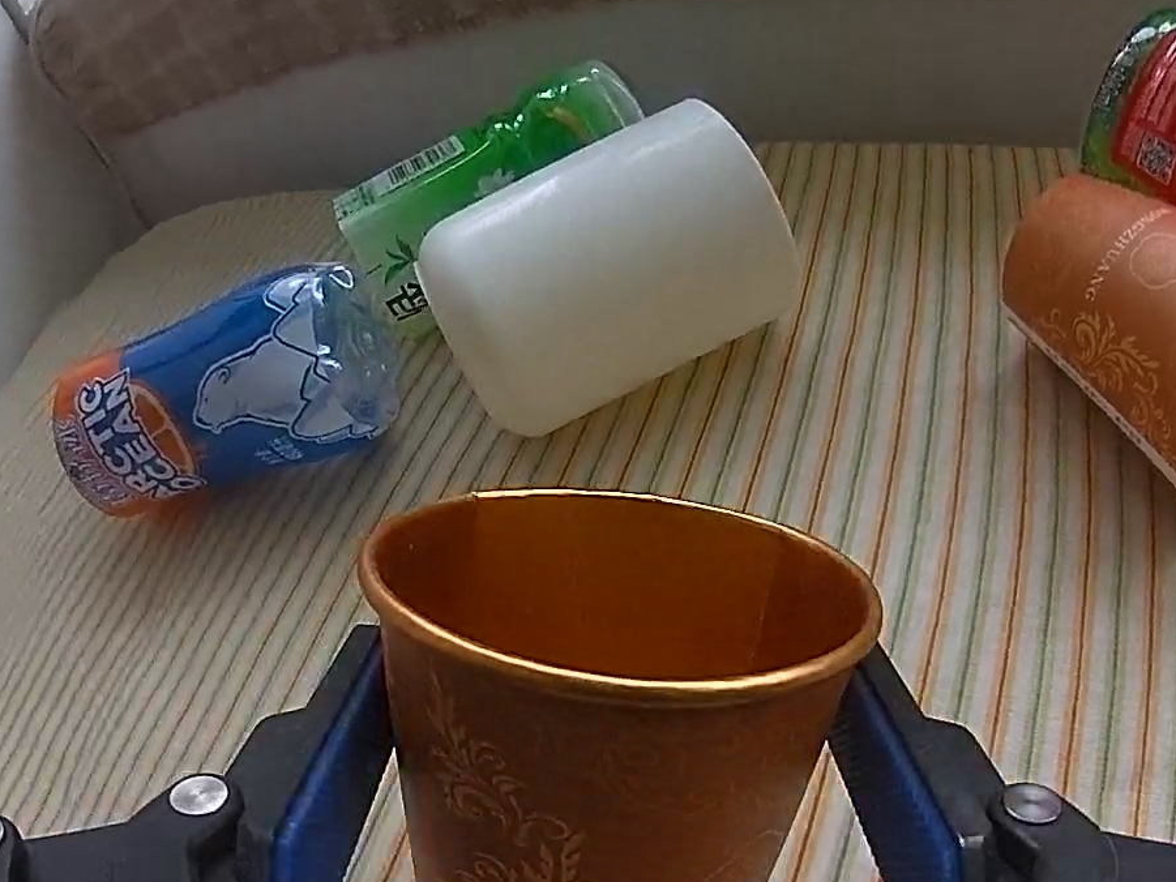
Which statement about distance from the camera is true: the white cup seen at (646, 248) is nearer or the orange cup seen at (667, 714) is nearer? the orange cup is nearer
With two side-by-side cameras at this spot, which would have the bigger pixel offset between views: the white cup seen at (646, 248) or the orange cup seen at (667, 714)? the orange cup
